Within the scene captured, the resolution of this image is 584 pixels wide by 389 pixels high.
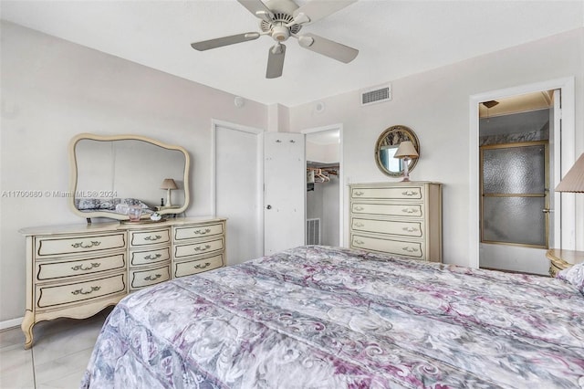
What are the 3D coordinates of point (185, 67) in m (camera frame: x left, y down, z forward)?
(1.16, -1.39, 3.03)

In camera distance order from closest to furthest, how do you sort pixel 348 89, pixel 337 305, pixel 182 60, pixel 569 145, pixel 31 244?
pixel 337 305 < pixel 31 244 < pixel 569 145 < pixel 182 60 < pixel 348 89

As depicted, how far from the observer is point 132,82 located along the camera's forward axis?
291cm

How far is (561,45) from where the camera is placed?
242 centimetres

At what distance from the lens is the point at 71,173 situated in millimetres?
2486

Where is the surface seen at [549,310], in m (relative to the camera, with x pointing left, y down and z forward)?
(-0.91, 0.41, 0.98)

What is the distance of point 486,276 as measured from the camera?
1.38 m

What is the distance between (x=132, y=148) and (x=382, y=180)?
2.84 meters

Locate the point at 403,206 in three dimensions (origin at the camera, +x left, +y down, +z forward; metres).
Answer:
(-1.14, 0.13, 2.83)

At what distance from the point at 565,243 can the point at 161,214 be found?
3.84m

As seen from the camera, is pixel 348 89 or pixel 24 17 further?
pixel 348 89

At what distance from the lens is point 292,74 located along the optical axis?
3.22 meters

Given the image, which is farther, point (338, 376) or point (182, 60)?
point (182, 60)

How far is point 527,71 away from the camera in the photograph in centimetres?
257

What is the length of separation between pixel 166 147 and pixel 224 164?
0.82 meters

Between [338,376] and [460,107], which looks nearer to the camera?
[338,376]

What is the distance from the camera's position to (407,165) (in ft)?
10.2

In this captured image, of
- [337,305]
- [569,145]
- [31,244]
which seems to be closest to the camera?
[337,305]

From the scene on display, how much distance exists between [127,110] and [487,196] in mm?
4963

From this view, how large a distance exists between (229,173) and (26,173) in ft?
6.65

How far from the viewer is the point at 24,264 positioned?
7.54 feet

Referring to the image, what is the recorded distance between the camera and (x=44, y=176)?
2.39m

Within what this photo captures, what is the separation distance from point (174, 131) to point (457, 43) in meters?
3.05
